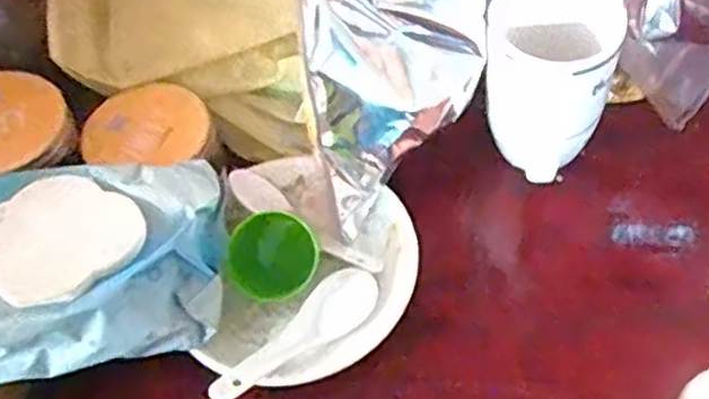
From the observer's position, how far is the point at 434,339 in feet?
1.563

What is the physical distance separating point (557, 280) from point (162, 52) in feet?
1.042

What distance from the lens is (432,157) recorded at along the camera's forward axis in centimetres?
55.9

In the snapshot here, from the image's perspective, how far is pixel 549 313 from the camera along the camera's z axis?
0.487m

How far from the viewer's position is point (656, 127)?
21.73 inches

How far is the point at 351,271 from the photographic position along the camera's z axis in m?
0.498

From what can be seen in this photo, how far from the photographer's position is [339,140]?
49.4cm

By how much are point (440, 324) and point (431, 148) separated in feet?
0.462

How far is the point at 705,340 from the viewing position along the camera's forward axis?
1.545ft

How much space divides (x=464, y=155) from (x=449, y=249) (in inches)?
3.61

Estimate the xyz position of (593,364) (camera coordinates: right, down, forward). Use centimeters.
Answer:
(14.8, 10.1, 46.4)

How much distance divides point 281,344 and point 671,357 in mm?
239

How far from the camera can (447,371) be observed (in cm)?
46.6

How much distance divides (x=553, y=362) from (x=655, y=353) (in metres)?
0.066

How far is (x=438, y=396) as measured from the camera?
0.460 metres

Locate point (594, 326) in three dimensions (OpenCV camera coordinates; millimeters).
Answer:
(155, 80, 481)

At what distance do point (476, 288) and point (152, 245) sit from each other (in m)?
0.199

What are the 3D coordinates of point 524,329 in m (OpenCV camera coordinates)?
(0.109, 0.081, 0.480)
